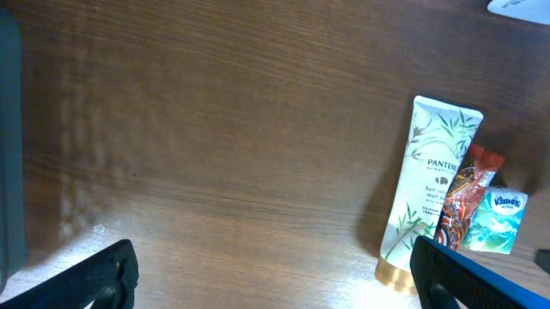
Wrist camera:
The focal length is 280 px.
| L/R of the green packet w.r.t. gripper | right |
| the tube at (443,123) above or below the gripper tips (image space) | above |
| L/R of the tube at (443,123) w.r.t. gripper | right |
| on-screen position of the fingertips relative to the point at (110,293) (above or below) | above |
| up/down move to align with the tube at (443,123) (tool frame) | down: 0.027 m |
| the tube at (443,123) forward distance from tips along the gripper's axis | 0.211 m |
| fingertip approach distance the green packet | 0.173 m |
